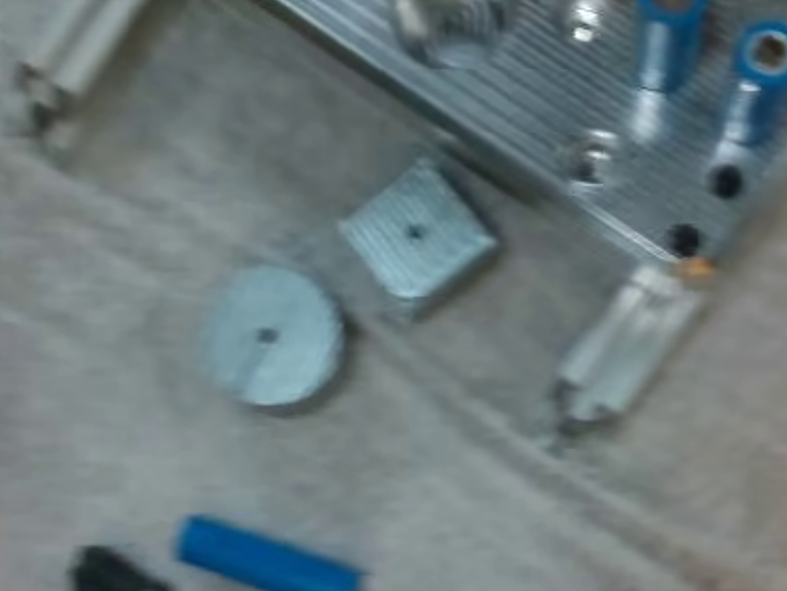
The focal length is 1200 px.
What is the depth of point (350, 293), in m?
0.440
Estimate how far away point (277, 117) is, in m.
0.450
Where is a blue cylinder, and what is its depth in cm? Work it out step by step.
Position in the image: (283, 570)
Opposite edges: (259, 590), (276, 541)
Apparent size = √((276 − 259)² + (590 − 541)²) = 52 px
True size ≈ 1.8 cm
Depth = focal length × true size ÷ apparent size = 1200 × 1.8 ÷ 52 = 41.5 cm
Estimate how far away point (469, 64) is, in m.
0.383
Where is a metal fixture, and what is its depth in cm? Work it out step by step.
Position in the image: (273, 342)
Opposite edges: (235, 395), (315, 283)
Apparent size = √((315 − 235)² + (395 − 283)²) = 138 px
True size ≈ 4.8 cm
Depth = focal length × true size ÷ apparent size = 1200 × 4.8 ÷ 138 = 41.7 cm
